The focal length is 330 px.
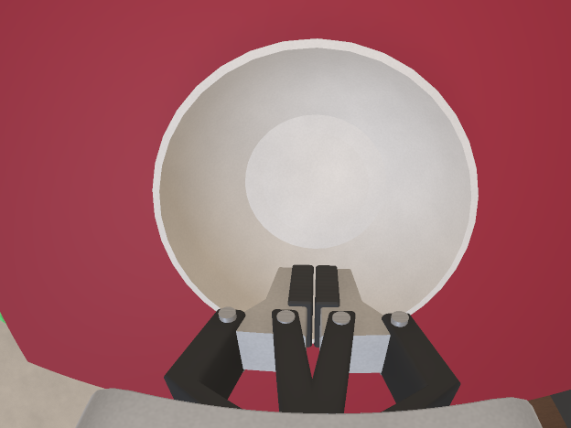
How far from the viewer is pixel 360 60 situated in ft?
0.331

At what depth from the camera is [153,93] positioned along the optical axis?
5.82 inches

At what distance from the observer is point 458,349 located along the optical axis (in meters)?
0.196

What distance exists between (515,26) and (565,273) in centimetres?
16.1

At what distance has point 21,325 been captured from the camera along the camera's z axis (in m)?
0.239

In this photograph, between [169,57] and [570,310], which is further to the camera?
[570,310]

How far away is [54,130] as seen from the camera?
0.160 meters

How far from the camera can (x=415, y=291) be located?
0.444 ft

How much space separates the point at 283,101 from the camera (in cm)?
13.3

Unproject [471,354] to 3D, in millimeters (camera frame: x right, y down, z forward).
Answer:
(131, 102, 198)

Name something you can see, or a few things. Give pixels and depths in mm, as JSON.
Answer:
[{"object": "bowl", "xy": [315, 176], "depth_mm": 153}]

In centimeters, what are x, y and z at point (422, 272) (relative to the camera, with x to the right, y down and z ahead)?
(6.0, 2.6, 13.6)

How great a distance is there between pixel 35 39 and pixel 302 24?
15.6cm

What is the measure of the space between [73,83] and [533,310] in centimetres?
32.0

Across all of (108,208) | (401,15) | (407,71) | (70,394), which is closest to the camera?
(407,71)

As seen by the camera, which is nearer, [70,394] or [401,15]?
[401,15]

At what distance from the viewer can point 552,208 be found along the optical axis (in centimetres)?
14.9

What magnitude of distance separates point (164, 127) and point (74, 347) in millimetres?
218
